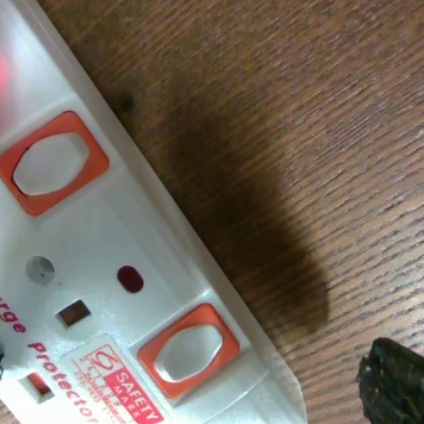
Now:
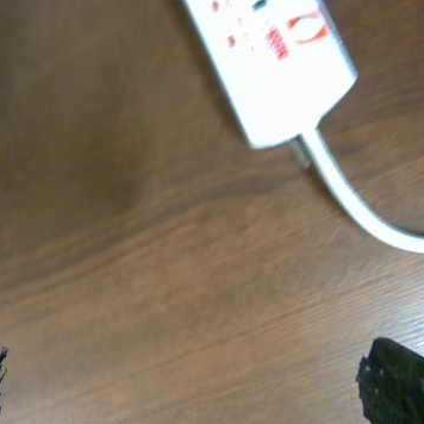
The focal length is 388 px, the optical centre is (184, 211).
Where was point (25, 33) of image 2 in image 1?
out of view
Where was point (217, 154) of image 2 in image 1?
out of view
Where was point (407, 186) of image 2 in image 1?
out of view
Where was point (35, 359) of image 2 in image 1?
out of view
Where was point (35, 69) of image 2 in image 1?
out of view
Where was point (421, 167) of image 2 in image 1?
out of view
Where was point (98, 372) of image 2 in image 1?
out of view
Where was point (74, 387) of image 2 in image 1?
out of view
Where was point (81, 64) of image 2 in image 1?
out of view
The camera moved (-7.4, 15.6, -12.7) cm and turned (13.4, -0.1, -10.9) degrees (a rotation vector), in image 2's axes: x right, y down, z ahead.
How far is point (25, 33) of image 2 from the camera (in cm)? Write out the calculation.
Match in image 1: out of view, so can't triangulate
Estimated depth ≈ 26.9 cm
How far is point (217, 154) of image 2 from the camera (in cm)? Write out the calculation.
Match in image 1: out of view, so can't triangulate
Estimated depth ≈ 24.3 cm
